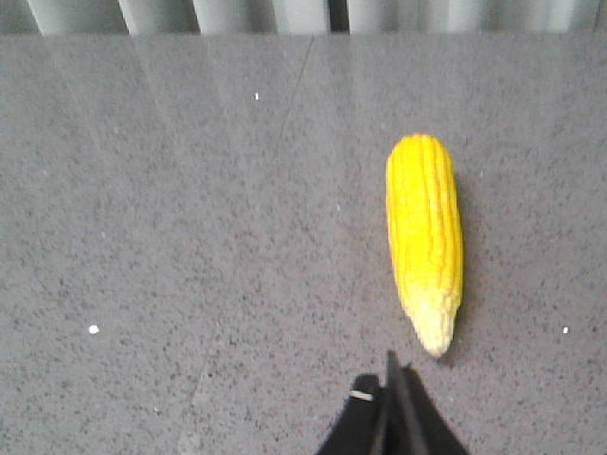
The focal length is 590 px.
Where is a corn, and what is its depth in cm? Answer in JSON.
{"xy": [423, 215], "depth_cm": 37.8}
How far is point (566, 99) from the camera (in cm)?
55.2
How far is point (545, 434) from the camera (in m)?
0.32
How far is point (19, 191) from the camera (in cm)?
48.1
